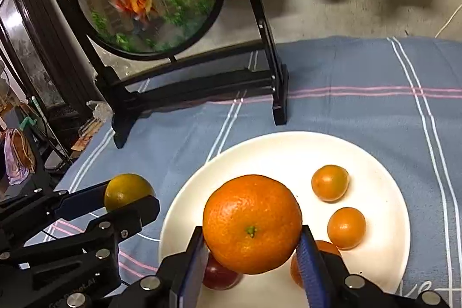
Does the width of the large orange at pixel [251, 216] exceed 0.86 in? Return a boolean. True
